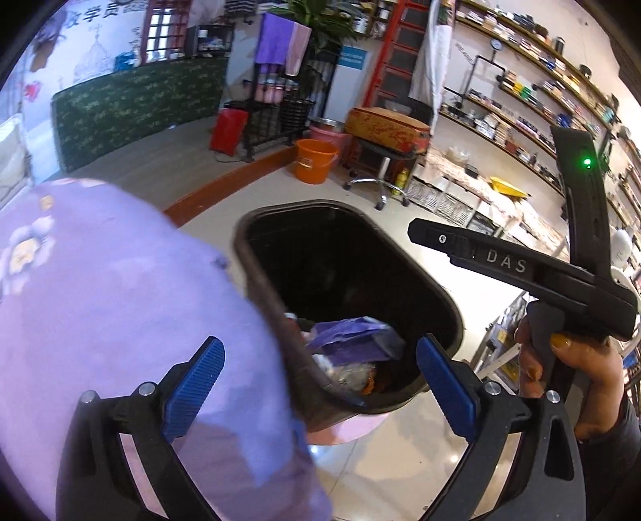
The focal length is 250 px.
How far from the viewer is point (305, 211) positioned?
36.5 centimetres

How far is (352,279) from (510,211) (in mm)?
1703

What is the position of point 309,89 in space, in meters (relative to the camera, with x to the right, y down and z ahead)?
(-0.115, -1.613, 1.780)

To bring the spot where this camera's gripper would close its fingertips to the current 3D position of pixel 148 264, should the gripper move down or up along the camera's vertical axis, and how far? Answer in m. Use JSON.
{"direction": "up", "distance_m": 0.039}

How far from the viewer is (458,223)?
1723mm

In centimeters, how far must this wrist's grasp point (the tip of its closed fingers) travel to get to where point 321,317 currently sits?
41.1

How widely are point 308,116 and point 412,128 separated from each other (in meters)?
1.04

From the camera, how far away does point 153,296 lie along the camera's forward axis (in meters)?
0.15

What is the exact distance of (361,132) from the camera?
138.3cm

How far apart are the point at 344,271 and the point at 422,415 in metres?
0.68

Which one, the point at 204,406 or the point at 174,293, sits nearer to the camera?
the point at 204,406

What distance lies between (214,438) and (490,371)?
0.83 meters

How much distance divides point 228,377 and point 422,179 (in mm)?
1864

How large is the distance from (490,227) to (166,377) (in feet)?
6.80

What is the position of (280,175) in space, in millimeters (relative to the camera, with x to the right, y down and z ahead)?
(-300, -679, 1665)

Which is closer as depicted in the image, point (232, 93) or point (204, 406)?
point (204, 406)

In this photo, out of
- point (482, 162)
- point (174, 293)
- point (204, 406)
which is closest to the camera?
point (204, 406)

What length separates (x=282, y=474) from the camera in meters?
0.12

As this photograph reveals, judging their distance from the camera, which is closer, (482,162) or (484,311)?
(484,311)

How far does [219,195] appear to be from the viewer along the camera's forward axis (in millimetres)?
1301

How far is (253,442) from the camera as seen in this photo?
12.1 centimetres

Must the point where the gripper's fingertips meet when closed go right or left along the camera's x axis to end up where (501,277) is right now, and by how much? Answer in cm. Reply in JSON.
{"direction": "right", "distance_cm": 9.6}

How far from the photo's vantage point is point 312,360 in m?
0.19

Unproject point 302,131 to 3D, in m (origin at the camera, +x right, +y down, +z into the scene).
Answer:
(-0.166, -1.169, 1.849)

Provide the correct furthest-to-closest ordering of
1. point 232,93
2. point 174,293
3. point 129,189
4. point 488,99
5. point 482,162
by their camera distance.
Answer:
point 232,93, point 482,162, point 488,99, point 129,189, point 174,293

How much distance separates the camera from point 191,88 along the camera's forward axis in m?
1.73

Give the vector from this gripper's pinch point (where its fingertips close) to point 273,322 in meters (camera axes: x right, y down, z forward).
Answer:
(-0.044, 0.013, 0.086)
